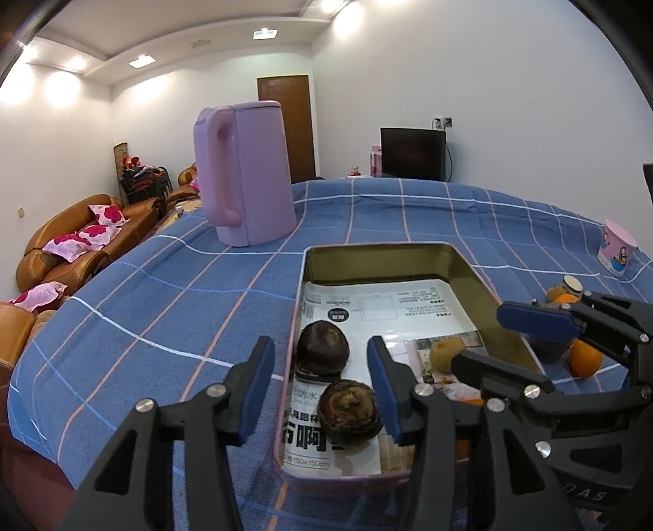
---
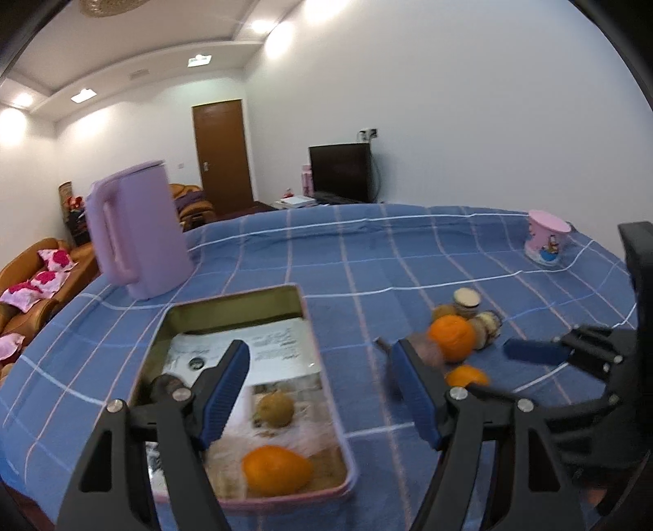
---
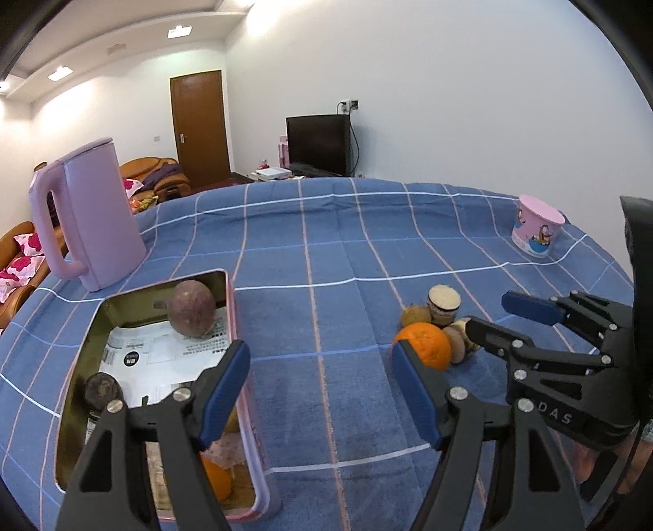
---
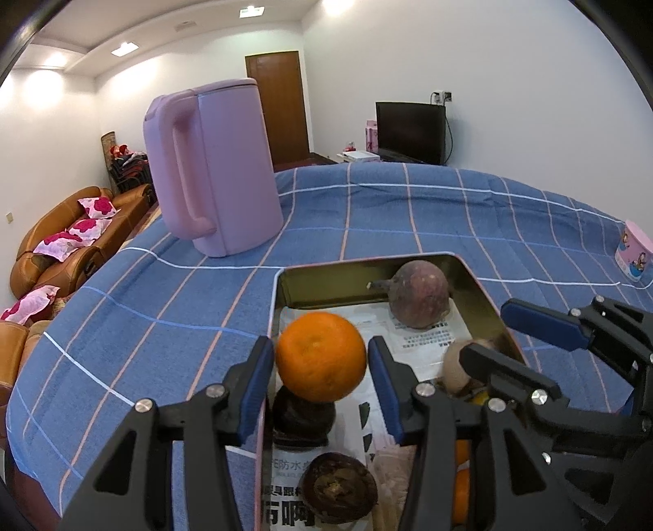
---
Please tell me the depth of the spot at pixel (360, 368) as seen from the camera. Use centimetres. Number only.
10.4
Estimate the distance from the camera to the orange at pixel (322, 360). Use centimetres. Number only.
9.8
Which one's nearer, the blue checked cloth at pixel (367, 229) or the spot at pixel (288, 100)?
blue checked cloth at pixel (367, 229)
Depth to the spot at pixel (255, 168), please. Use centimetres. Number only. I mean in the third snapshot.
320.0
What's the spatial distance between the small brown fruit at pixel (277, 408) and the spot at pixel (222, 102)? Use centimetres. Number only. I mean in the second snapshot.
470.2
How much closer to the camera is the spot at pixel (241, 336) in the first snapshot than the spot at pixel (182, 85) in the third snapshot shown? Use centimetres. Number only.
242.9
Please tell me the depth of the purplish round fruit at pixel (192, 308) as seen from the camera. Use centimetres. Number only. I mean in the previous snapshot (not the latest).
18.6
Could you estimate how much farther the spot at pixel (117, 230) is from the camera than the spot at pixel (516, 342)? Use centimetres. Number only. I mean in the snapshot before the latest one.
17.5
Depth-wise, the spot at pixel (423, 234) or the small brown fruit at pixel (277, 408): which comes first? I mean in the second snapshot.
small brown fruit at pixel (277, 408)
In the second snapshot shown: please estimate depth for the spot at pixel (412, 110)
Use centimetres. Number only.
117.1
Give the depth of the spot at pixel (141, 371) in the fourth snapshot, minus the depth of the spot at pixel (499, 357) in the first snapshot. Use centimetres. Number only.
2.2
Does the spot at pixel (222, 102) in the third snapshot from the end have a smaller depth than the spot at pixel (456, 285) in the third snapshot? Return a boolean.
False
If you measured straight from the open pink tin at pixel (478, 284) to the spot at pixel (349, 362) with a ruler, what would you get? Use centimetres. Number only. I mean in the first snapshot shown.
12.4
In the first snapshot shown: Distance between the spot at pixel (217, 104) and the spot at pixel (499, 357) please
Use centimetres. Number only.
448.4
